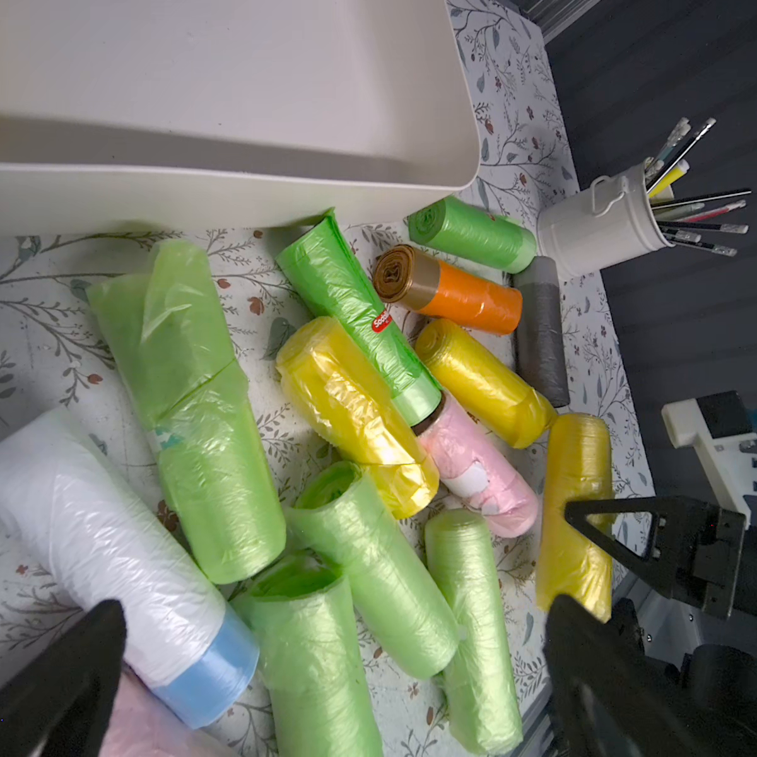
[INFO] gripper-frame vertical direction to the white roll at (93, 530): down
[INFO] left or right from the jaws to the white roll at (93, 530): left
